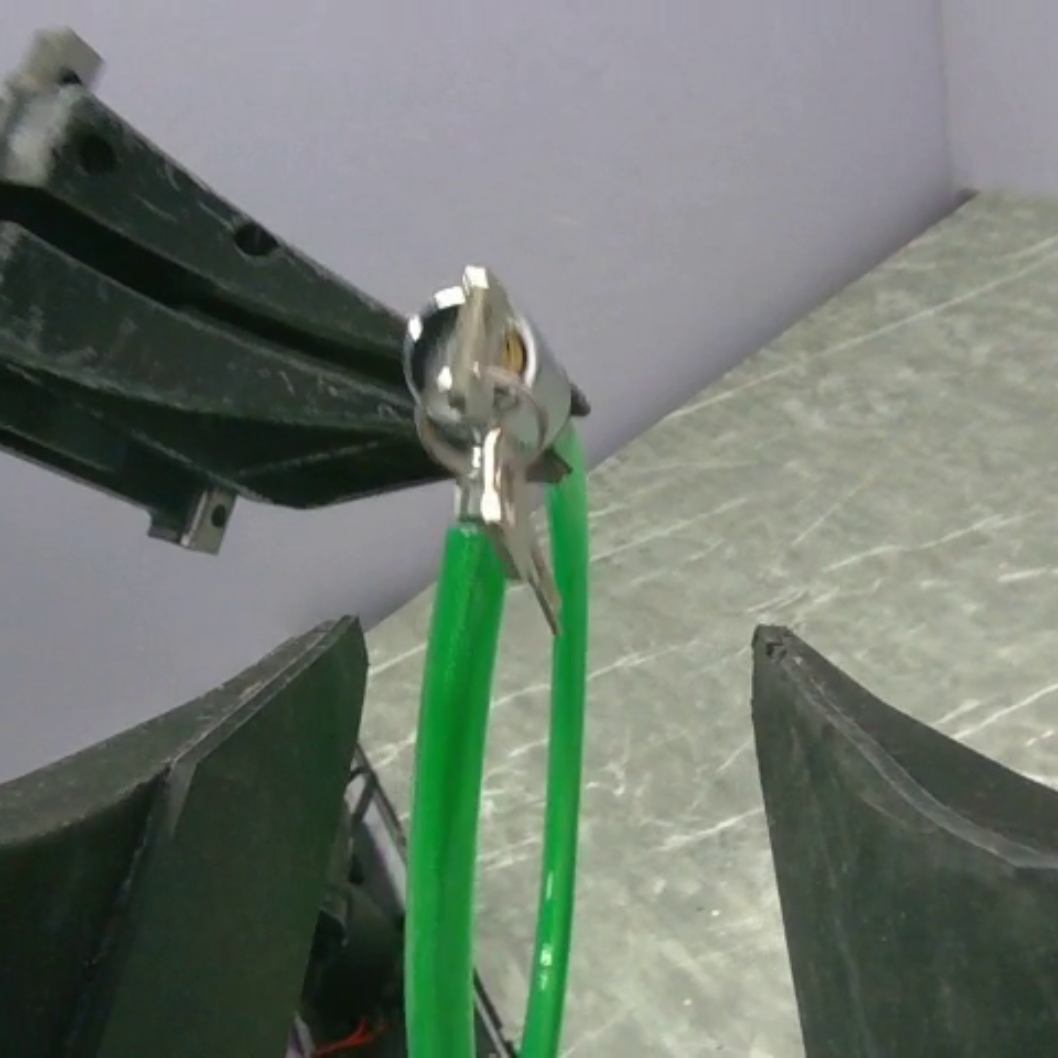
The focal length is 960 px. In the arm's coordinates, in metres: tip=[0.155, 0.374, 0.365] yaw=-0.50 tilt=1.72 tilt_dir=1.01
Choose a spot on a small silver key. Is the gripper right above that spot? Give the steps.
Small silver key: pixel (470, 364)
Where the gripper would land: below the image
Gap right in the image: about 0.003 m
Gap up in the image: about 0.021 m
Image right, in the arm's axes = (cos(yaw), sin(yaw)) = (cos(-0.50), sin(-0.50)) = (0.878, -0.479)
Image up, in the arm's axes = (-sin(yaw), cos(yaw)) = (0.479, 0.878)
Move = gap right * image right + gap up * image up = 0.003 * (0.878, -0.479) + 0.021 * (0.479, 0.878) = (0.013, 0.017) m
Target = tip + move = (0.155, 0.374) + (0.013, 0.017) = (0.168, 0.391) m
Distance to move = sqrt(0.013^2 + 0.017^2) = 0.021 m
Lined up (within 0.02 m)? 0.021 >= 0.02, so no
